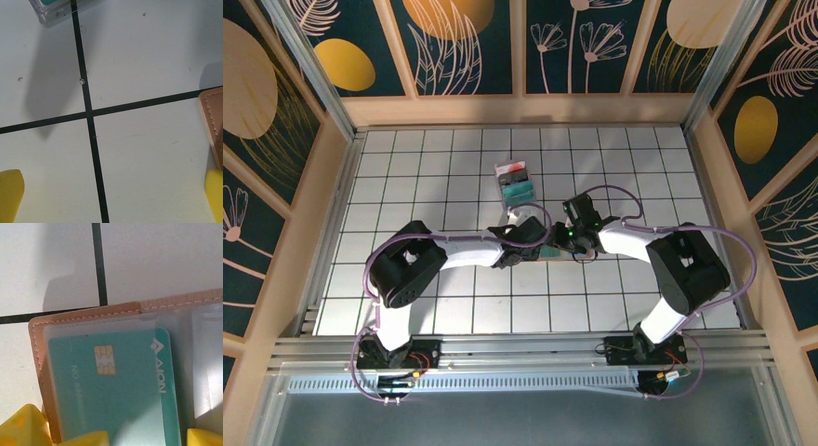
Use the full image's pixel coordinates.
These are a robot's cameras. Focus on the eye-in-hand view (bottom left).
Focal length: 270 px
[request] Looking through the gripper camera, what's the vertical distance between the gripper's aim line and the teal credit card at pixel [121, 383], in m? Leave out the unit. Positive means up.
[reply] 0.018
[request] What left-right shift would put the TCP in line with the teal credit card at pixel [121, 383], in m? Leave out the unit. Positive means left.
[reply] 0.009
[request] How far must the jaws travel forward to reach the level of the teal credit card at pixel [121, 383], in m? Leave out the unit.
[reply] 0.011
